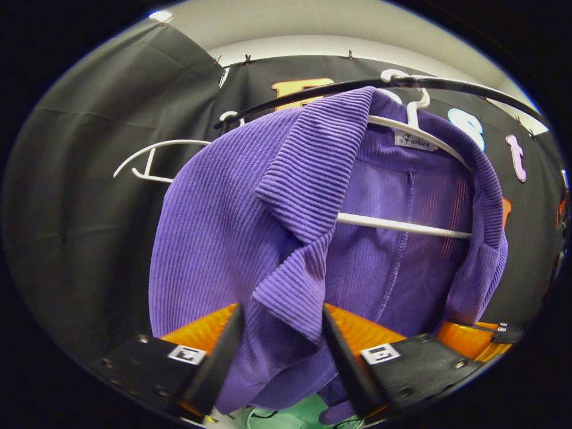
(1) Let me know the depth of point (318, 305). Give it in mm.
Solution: 110
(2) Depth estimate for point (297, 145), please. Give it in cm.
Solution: 10.1
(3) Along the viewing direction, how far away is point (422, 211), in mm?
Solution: 139
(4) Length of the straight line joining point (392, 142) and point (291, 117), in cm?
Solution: 8.8
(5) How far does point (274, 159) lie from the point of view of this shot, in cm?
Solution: 10.3
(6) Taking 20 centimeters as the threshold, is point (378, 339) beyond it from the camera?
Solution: Nope
